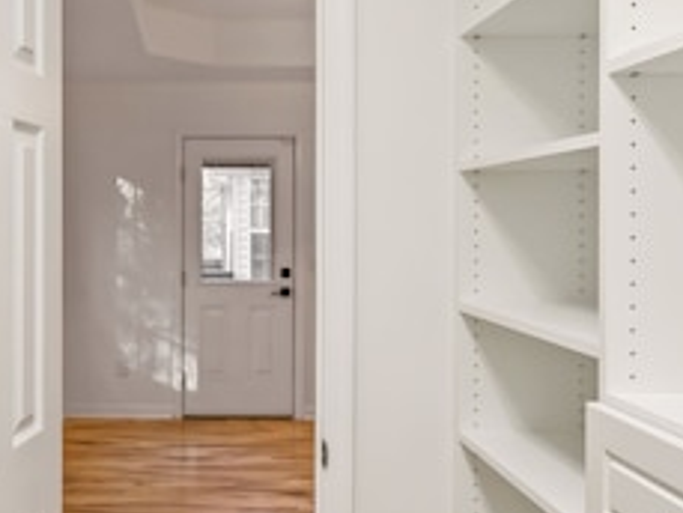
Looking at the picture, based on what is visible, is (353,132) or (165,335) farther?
(165,335)

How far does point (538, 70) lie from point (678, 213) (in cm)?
91

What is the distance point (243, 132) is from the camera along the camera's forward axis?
22.2 ft

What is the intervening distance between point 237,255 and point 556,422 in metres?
4.78

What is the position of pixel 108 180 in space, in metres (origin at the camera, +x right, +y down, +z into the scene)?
(-1.65, -0.54, 6.64)

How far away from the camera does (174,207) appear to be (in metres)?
6.71

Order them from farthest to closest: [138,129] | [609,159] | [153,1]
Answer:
1. [138,129]
2. [153,1]
3. [609,159]

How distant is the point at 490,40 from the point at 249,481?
3.64m

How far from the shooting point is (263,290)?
6900 mm

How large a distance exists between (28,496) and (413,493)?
90 cm

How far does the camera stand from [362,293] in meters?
2.27

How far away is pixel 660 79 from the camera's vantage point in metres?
1.44

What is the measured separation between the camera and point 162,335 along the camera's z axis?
22.2ft

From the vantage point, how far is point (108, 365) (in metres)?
6.72

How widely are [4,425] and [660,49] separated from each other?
120 centimetres

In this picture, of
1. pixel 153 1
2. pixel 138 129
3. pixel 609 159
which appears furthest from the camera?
pixel 138 129

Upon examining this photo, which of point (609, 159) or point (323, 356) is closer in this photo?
point (609, 159)

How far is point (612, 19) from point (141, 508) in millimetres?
3947

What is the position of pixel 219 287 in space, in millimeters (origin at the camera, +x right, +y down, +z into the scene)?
(-886, 222, 6822)

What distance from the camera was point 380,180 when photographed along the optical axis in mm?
2266

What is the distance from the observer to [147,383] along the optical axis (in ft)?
22.3

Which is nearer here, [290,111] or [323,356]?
[323,356]

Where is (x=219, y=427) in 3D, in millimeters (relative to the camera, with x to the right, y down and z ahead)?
(-859, 1179, 6617)
